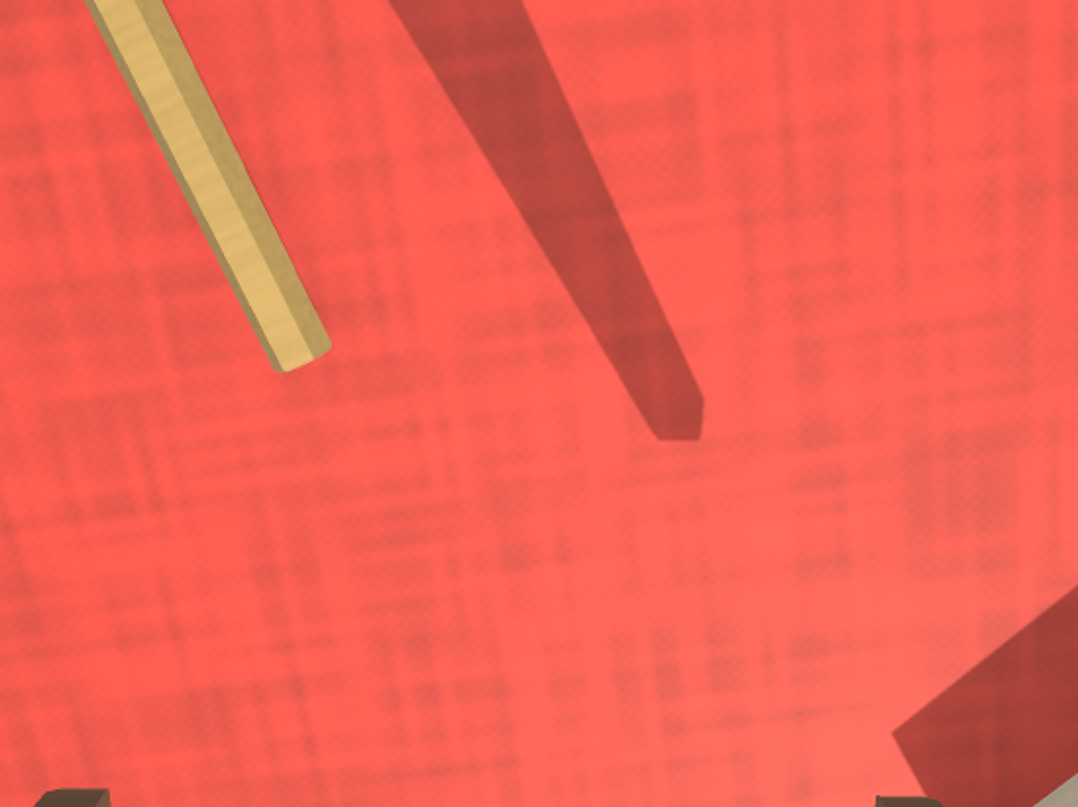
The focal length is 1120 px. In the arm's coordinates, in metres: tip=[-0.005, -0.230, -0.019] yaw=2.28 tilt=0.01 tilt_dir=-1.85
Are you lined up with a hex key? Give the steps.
Hex key: at (213, 177)
Spot straight below the gripper: (496, 668)
Gap right in the image ≈ -0.031 m
Gap up in the image ≈ 0.059 m
Image right, in the arm's axes = (cos(yaw), sin(yaw)) = (cos(2.28), sin(2.28)) = (-0.651, 0.759)
Image up, in the arm's axes = (-sin(yaw), cos(yaw)) = (-0.759, -0.651)
Move = gap right * image right + gap up * image up = -0.031 * (-0.651, 0.759) + 0.059 * (-0.759, -0.651) = (-0.025, -0.062) m
New position = tip + move = (-0.005, -0.230) + (-0.025, -0.062) = (-0.030, -0.292) m
Length of the move = sqrt((-0.025)^2 + (-0.062)^2) = 0.067 m
Lined up (within 0.02 m)? 0.067 >= 0.02, so no
